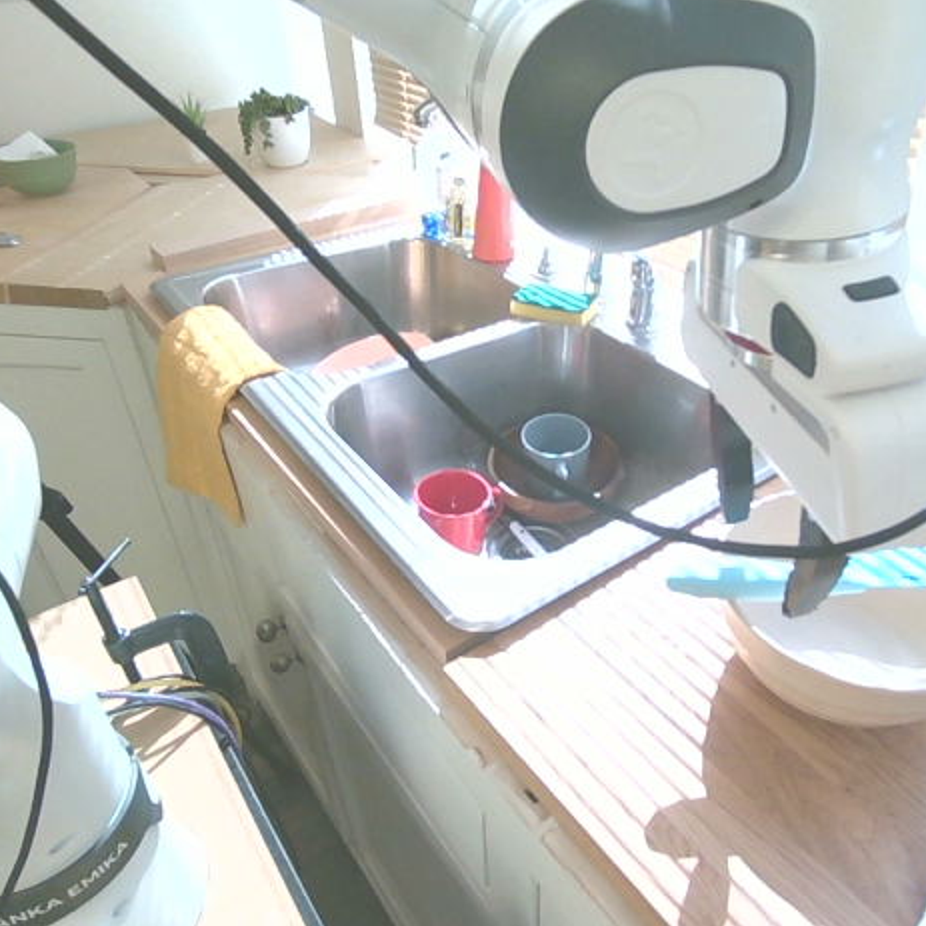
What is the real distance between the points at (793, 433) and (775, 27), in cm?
17.1
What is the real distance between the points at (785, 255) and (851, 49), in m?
0.07
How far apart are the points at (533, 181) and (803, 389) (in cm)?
13.9
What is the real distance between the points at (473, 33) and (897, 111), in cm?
16.6
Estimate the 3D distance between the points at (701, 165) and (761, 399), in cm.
15.0
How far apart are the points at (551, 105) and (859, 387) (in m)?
0.15
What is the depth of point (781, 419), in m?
0.37
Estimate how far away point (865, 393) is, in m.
0.31
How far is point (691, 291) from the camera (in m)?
0.45
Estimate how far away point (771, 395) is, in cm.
37.5
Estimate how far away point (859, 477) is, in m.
0.31
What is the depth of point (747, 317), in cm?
33.5
